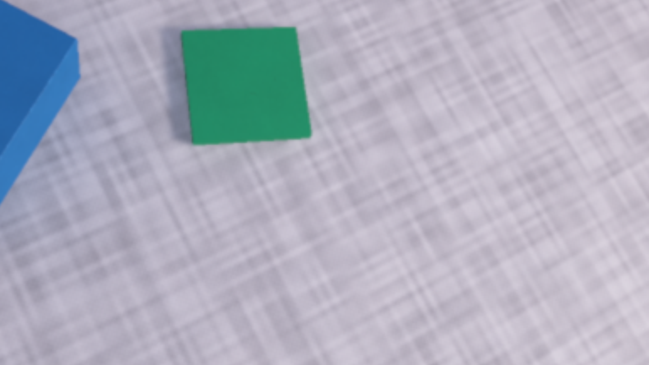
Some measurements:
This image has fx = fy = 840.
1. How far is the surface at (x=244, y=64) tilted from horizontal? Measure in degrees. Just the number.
0
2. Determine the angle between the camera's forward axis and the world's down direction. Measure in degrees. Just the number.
22
